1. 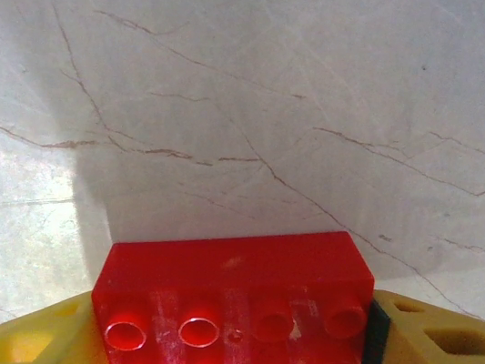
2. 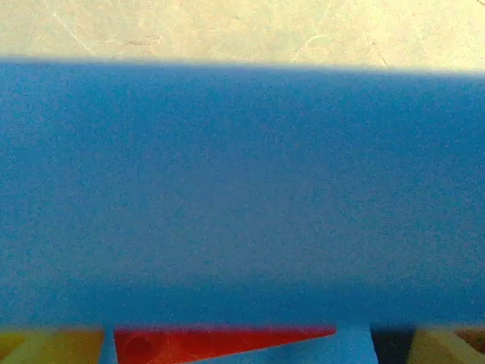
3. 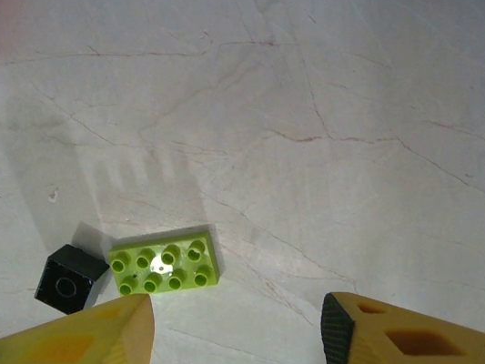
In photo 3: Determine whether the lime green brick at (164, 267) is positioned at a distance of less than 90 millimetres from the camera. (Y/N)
N.
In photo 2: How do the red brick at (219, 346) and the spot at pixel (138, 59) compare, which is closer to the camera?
red brick at (219, 346)
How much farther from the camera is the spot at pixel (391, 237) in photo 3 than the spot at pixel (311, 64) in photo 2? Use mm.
72
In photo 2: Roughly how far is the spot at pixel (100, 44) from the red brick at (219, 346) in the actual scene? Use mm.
108
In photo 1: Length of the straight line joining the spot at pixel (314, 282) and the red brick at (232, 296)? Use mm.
19
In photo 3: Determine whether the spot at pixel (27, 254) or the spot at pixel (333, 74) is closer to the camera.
spot at pixel (333, 74)
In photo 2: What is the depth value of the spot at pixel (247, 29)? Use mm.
131
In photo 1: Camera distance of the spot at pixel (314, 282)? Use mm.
82
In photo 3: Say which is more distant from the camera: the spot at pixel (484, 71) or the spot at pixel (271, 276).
spot at pixel (271, 276)
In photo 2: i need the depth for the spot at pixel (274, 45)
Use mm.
131
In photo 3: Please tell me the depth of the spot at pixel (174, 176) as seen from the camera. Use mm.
209
